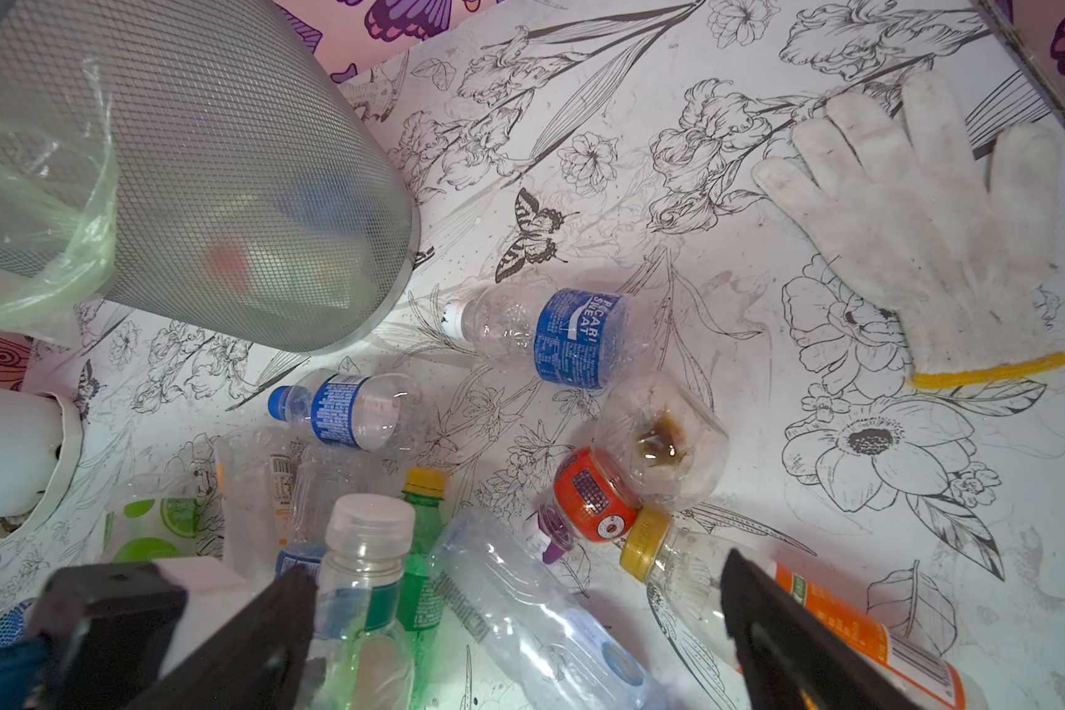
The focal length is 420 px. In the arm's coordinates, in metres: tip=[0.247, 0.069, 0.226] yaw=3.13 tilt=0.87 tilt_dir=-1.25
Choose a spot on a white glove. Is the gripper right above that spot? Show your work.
White glove: pixel (919, 225)
Spot straight below the gripper: (625, 542)
Offset right in the image ≈ 0.202 m
Offset up in the image ≈ 0.186 m
Image right, in the arm's axes = (cos(yaw), sin(yaw)) = (cos(3.13), sin(3.13)) = (-1.000, 0.012)
Image up, in the arm's axes = (-sin(yaw), cos(yaw)) = (-0.012, -1.000)
Move = offset right × image right + offset up × image up = 0.202 × (-1.000, 0.012) + 0.186 × (-0.012, -1.000) = (-0.204, -0.184) m
Target = tip + move = (0.247, 0.069) + (-0.204, -0.184) = (0.043, -0.115) m
Distance to move = √((-0.204)² + (-0.184)²) = 0.275 m
Lined up (within 0.02 m)? 0.275 ≥ 0.02, so no
